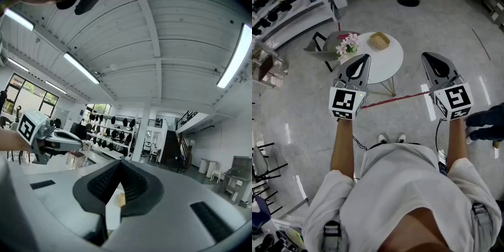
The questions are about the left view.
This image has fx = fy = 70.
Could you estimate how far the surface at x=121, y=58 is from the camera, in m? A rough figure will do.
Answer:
1.41m
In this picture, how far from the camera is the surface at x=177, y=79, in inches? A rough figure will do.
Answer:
61in
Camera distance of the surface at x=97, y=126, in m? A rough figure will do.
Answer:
2.72m
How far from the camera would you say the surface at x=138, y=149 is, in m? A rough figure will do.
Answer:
2.48m
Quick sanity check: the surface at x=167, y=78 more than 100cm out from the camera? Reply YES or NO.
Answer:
YES
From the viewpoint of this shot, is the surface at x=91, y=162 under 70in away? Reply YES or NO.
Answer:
NO
